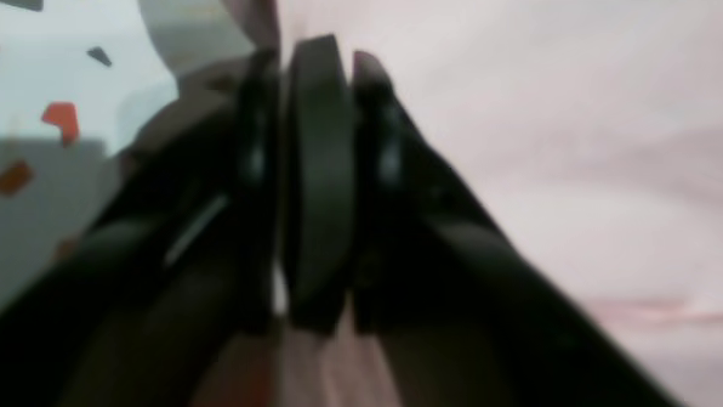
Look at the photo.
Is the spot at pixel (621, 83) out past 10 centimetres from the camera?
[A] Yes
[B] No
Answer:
A
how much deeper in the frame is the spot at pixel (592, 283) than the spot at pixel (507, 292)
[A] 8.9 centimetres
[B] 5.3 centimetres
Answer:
A
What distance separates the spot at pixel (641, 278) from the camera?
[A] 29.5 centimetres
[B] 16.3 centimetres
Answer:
B
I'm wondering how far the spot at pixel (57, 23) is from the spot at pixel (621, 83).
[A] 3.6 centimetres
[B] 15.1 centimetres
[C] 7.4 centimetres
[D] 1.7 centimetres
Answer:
B
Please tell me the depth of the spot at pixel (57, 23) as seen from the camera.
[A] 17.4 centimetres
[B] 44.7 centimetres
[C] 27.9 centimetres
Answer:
A
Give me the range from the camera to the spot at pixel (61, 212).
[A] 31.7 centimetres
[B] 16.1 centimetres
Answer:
B
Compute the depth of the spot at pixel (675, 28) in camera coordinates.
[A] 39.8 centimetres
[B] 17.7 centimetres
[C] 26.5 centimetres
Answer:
B
